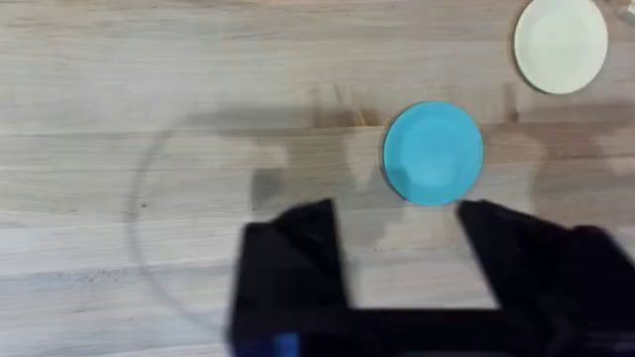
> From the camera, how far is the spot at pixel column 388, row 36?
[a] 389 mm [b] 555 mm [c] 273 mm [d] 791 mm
a
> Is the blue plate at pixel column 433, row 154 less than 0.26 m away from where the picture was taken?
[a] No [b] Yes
a
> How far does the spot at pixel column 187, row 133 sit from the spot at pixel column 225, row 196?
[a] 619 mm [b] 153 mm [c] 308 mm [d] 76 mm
d
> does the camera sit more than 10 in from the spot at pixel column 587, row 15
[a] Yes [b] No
a
